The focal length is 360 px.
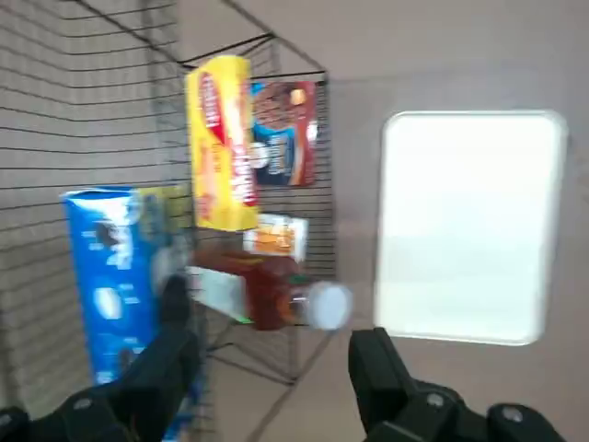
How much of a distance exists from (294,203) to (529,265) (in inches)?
15.78

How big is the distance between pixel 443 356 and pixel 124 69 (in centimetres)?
76.7

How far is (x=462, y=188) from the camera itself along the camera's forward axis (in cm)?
57.8

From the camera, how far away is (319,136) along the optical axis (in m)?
0.600

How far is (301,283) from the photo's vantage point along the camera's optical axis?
0.324m

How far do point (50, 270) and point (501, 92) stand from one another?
2.937 feet

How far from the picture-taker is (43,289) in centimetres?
73.3

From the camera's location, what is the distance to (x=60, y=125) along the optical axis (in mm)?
676

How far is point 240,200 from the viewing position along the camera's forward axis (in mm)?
412

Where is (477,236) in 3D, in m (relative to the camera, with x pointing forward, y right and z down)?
(0.584, 0.296, 0.019)

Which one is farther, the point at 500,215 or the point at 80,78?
the point at 80,78

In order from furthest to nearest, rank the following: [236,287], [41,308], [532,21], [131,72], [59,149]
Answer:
1. [41,308]
2. [59,149]
3. [131,72]
4. [532,21]
5. [236,287]

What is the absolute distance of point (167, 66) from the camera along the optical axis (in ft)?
2.058

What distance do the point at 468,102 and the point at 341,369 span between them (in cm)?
50.6

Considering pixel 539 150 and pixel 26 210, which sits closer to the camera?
pixel 539 150

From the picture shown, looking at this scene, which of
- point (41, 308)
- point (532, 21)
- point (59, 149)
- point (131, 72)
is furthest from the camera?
point (41, 308)

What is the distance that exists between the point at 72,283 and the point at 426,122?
29.17 inches

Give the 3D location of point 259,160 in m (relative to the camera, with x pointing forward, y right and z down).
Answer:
(0.566, -0.061, -0.102)

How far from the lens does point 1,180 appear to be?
0.712 m

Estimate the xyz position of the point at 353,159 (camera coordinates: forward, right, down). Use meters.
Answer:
(0.599, 0.095, -0.109)

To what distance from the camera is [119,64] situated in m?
0.642

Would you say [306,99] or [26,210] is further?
[26,210]

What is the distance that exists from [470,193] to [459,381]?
33.0cm
